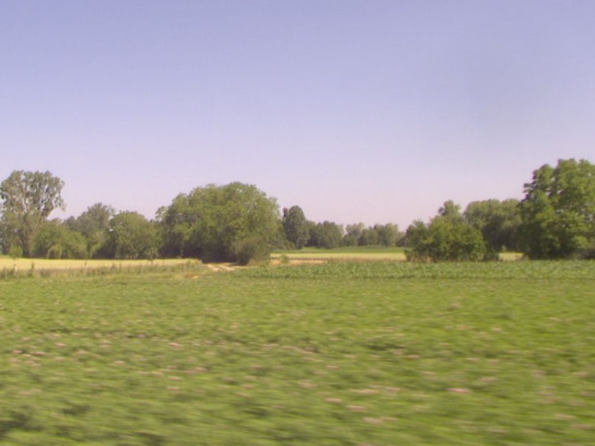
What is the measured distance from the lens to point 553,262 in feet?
242

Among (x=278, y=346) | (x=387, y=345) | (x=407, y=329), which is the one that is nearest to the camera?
(x=278, y=346)

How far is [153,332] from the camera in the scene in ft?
59.0

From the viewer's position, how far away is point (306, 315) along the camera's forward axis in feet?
71.0

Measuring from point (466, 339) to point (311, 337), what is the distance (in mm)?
3116

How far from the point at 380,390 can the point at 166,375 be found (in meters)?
2.91

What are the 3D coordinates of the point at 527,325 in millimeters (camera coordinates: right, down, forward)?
(5532, 2479, 20327)

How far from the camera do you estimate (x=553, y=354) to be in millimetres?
14925

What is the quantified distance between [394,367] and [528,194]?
76692mm

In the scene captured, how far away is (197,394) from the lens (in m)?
8.55

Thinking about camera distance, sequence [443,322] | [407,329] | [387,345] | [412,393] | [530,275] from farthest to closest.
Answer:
[530,275] → [443,322] → [407,329] → [387,345] → [412,393]

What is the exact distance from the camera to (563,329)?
1934 cm

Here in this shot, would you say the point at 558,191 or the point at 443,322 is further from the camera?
the point at 558,191

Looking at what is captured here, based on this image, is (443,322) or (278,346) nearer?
(278,346)

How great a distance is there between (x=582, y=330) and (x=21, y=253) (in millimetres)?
65424

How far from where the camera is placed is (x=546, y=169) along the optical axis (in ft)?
276

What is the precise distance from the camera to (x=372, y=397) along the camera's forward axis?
9.09m

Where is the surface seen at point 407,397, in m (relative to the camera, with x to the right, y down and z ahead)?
(1.30, 2.08, 9.78)

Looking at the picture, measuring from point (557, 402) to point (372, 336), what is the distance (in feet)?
25.1

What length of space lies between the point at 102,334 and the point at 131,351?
13.3 feet

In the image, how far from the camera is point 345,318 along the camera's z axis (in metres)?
22.0

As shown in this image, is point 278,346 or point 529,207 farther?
point 529,207

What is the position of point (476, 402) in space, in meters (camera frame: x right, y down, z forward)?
(2.11, 2.11, 9.83)
